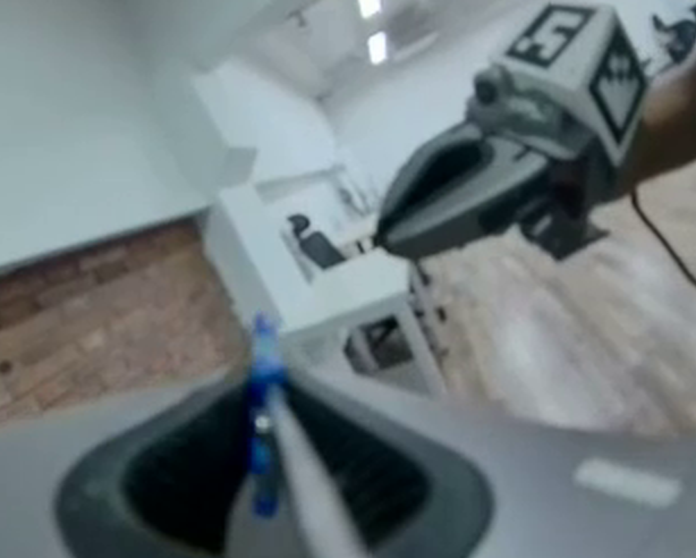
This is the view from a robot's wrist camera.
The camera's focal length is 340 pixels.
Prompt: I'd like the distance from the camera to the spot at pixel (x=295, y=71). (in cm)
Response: 417.2 centimeters.

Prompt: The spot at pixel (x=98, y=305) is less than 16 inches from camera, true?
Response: Nope.

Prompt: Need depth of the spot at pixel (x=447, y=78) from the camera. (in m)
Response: 5.076 meters.

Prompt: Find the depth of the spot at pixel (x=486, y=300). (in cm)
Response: 246.3 centimeters.

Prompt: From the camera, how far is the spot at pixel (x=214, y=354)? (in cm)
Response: 131.0 centimeters.

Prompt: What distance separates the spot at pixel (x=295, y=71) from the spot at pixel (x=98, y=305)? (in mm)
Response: 4460 millimeters.

